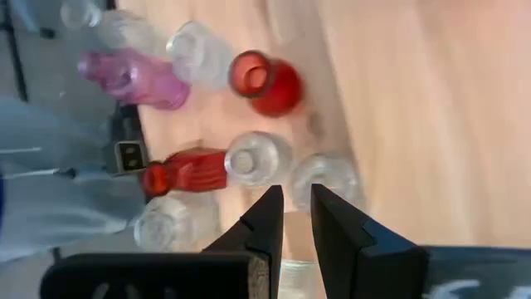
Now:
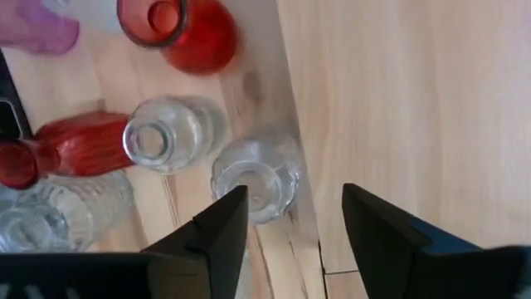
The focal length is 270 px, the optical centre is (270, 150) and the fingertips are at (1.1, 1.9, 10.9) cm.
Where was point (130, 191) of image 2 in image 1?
[217, 210]
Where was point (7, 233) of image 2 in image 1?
[142, 232]
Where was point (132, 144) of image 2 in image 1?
[231, 164]
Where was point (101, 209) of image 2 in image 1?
[200, 219]
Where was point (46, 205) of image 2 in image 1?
[167, 212]
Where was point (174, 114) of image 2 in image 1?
[261, 143]
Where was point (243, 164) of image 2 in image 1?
[310, 179]
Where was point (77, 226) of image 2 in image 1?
[186, 229]
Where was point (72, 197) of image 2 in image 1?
[183, 208]
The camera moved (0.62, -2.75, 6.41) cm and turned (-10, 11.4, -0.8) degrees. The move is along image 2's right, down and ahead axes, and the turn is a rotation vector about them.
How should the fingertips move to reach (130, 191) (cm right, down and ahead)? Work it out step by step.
Match in image 1: (217, 210)
Lens distortion: small
With the camera's turn undone = (217, 210) rotated by (10, -11.4, 0.8) degrees = (159, 163)
Parallax in x = 159 - 130 = 29 px
Pixels from centre = 159 - 270 = -111 px
Depth = (focal length × move right - pixels from centre × move ahead) / parallax = (270 × 0.62 - (-111) × 6.41) / 29 = (167.4 - (-711.51)) / 29 = 878.91 / 29 = 30.3 cm
Right of the camera = (x - centre x) × depth / focal length = (130 - 270) × 30.3 / 270 = -15.7 cm
Down from the camera = (y - centre y) × depth / focal length = (191 - 150) × 30.3 / 270 = 4.6 cm
Offset = (right, down, depth) - fingertips = (-15.7, 4.6, 30.3) - (1.1, 1.9, 10.9) = (-16.8, 2.7, 19.4) cm
Between the fingers? no
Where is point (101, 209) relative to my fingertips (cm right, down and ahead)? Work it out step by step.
Match in image 1: (200, 219)
Lens distortion: small
With the camera's turn undone = (200, 219) rotated by (10, -11.4, 0.8) degrees = (141, 172)
Parallax in x = 141 - 101 = 40 px
Pixels from centre = 141 - 270 = -129 px
Depth = (focal length × move right - pixels from centre × move ahead) / parallax = (270 × 0.62 - (-129) × 6.41) / 40 = (167.4 - (-826.89)) / 40 = 994.29 / 40 = 24.9 cm
Right of the camera ≈ -15.8 cm
Down from the camera ≈ 5.5 cm
Offset = (right, down, depth) - fingertips = (-15.8, 5.5, 24.9) - (1.1, 1.9, 10.9) = (-16.9, 3.6, 14.0) cm
Between the fingers? no
